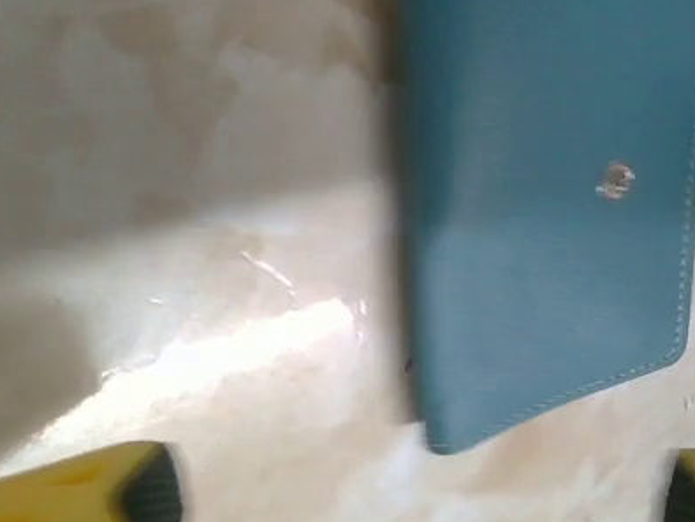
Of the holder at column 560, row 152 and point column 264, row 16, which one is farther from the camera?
the holder at column 560, row 152
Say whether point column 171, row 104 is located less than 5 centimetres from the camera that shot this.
No.
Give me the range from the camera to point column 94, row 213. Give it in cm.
The depth is 10.1 centimetres.
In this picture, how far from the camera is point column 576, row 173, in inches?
Roughly 5.2 inches.
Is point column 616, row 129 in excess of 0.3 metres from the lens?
No.
